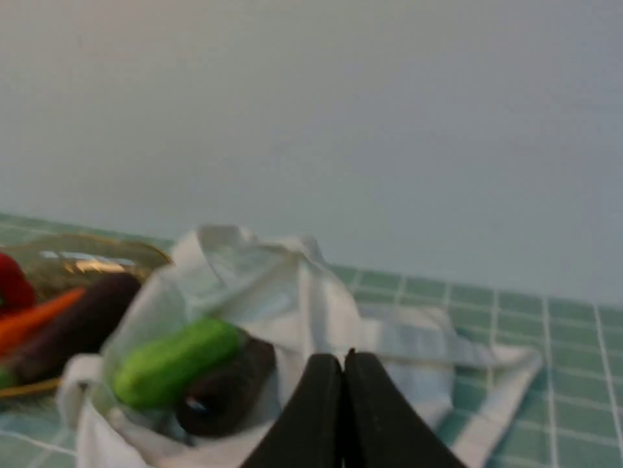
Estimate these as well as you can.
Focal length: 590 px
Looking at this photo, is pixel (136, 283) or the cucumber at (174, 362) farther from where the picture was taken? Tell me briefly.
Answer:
Pixel (136, 283).
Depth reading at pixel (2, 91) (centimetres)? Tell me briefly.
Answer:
Roughly 58.0 centimeters from the viewpoint.
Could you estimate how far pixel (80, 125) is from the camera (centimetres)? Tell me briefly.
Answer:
57.5 centimeters or so.
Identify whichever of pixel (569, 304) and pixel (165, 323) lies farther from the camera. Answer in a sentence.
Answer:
The farther one is pixel (569, 304).
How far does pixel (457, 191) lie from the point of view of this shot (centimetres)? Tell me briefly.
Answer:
Depth: 50.4 centimeters.
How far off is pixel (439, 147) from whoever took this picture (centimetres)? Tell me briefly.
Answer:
49.0 centimeters.
